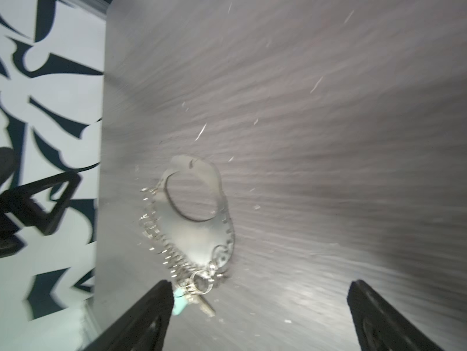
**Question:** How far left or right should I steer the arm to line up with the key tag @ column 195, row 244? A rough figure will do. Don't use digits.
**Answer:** Seven centimetres to the left.

